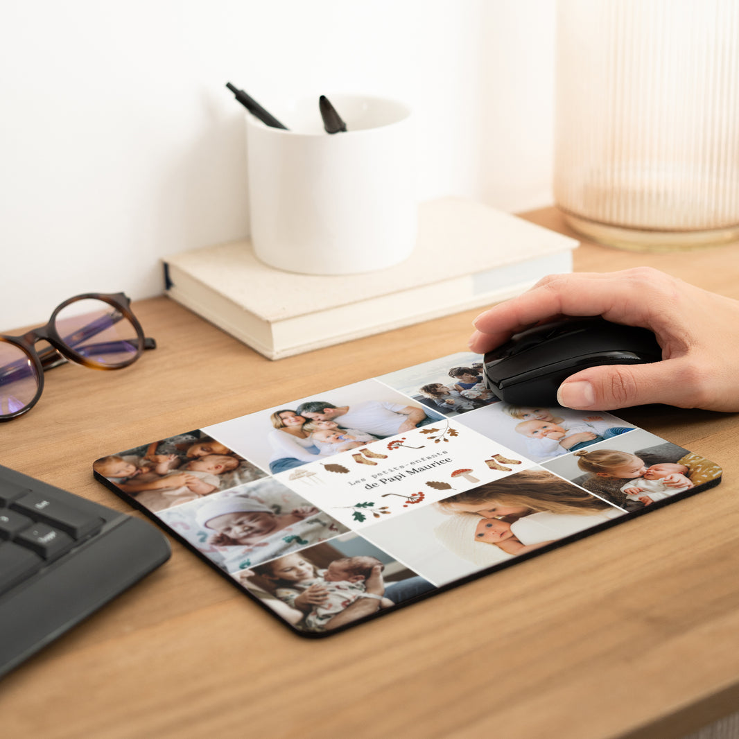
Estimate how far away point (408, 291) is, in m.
1.078
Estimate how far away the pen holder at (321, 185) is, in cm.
106.1
